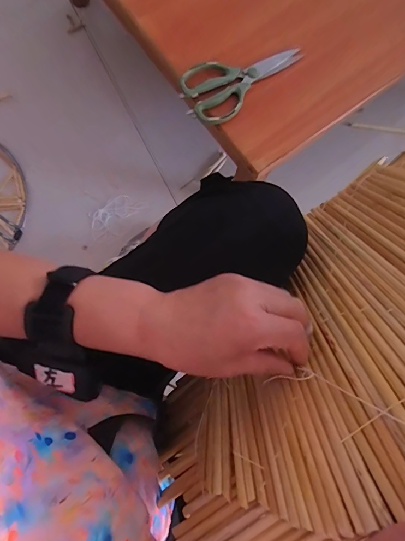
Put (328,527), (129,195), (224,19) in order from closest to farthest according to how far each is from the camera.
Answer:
1. (328,527)
2. (224,19)
3. (129,195)

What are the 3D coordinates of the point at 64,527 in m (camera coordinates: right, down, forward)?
(-0.083, 0.154, 0.217)

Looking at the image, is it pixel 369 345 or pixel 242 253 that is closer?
pixel 369 345

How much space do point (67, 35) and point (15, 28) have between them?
0.126 m

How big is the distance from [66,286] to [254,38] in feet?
1.756

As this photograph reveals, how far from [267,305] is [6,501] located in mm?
195

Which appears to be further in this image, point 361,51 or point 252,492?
point 361,51

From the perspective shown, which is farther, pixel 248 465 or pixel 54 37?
pixel 54 37

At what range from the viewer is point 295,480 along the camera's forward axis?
9.15 inches

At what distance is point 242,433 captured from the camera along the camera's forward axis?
29.1 centimetres

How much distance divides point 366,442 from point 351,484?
0.081 feet

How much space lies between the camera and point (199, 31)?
1.938 ft

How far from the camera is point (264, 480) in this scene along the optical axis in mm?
248

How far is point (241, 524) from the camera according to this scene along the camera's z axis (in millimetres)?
251

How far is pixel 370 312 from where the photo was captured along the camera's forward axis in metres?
0.275

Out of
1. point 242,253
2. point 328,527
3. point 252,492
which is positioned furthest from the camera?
point 242,253

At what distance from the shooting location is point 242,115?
0.566 meters

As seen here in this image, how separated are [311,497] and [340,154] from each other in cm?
72.4

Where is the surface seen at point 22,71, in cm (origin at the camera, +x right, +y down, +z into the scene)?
(-44.6, -49.4, 89.7)

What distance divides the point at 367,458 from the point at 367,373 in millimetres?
55

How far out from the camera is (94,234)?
76.5 centimetres

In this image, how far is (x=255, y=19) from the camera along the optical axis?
0.591 m

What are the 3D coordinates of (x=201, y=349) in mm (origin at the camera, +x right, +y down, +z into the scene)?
(-1, 54, 247)
